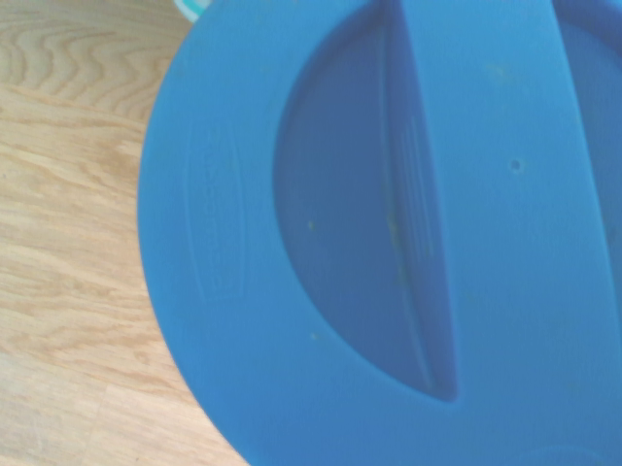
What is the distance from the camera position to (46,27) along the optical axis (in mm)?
369

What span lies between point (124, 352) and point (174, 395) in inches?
1.47

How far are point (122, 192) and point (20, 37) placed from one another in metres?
0.119

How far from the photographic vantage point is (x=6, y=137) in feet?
1.170

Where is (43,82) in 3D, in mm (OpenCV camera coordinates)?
(-164, -89, 363)

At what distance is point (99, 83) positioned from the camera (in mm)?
364

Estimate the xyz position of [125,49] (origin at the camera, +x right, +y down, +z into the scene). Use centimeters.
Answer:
(-11.6, -11.1, 36.8)

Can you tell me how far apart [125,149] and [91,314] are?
3.90 inches

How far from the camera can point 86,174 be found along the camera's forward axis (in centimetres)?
35.4

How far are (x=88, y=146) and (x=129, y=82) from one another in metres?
0.047

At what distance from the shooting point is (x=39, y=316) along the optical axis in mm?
338

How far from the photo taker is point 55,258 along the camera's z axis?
1.131 ft

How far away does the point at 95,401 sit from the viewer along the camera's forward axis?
13.03 inches

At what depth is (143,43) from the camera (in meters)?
0.369

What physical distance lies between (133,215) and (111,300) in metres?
0.051

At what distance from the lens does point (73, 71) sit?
365 millimetres

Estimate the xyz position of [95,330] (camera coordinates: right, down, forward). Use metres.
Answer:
(-0.123, 0.059, 0.338)

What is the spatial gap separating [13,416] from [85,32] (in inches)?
9.10
